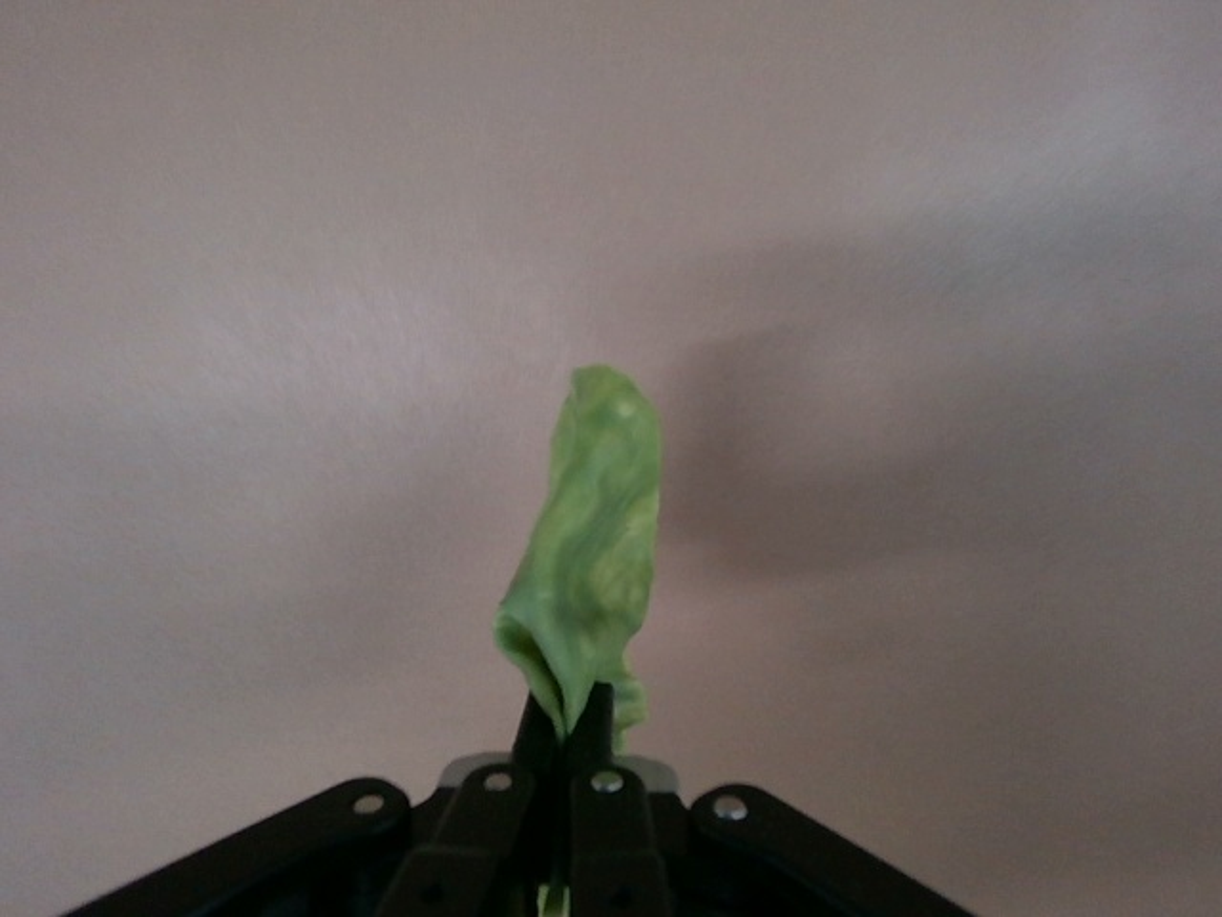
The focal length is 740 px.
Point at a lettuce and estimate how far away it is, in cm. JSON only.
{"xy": [569, 612], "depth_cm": 15.6}
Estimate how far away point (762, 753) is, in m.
0.32
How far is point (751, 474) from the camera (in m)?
0.29
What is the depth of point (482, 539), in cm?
30.2
